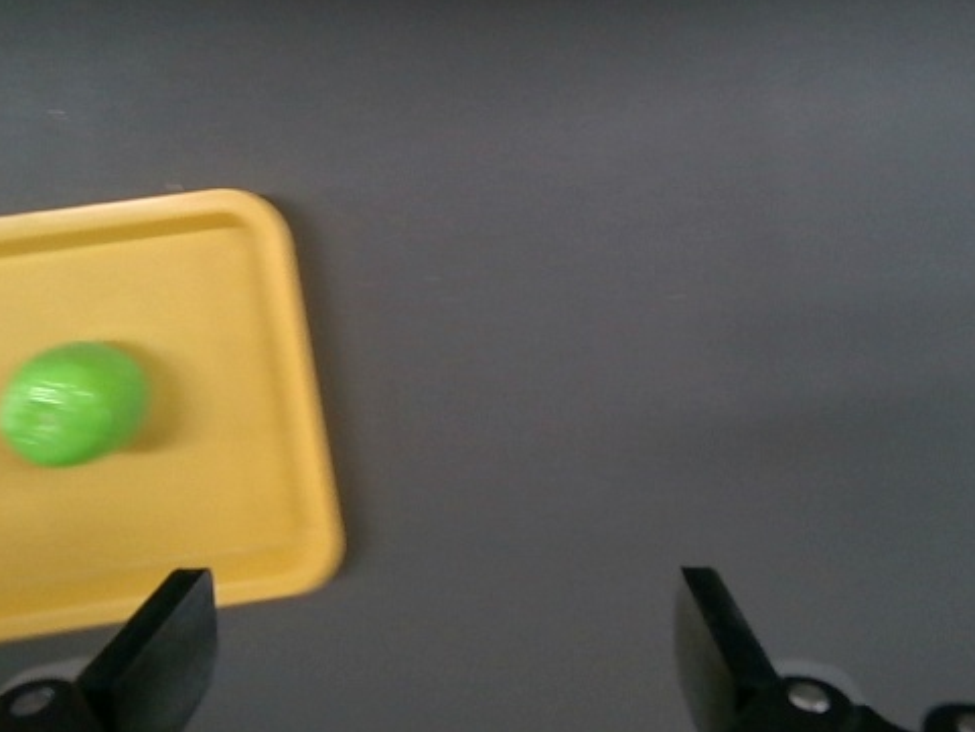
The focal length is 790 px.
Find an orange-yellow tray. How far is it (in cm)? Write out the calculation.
Location: (19, 550)
Opposite edges: (38, 214), (89, 625)
Span in pixels = √((89 − 38)² + (625 − 214)²) = 414 px
Physical span ≈ 26.2 cm
Depth = focal length × physical span ÷ span in pixels = 790 × 26.2 ÷ 414 = 50.0 cm
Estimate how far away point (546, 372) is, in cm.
53.0
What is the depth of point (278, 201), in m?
0.494
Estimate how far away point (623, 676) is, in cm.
57.2
